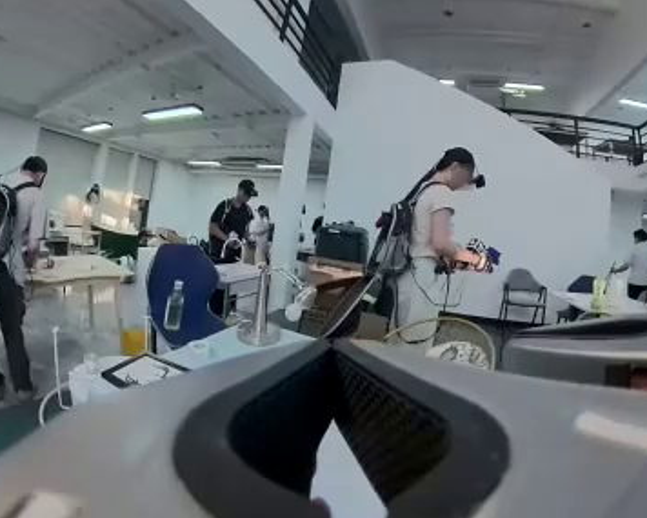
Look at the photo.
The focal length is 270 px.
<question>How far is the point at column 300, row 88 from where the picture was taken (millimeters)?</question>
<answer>2597 millimeters.</answer>
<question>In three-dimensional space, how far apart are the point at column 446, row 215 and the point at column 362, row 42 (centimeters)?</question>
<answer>475.7 centimeters.</answer>
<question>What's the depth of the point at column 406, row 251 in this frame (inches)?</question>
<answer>55.1 inches.</answer>
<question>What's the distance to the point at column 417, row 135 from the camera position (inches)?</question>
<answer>127.9 inches.</answer>
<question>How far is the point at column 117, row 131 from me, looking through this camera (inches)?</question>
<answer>163.9 inches.</answer>
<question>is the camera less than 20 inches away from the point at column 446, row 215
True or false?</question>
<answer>False.</answer>
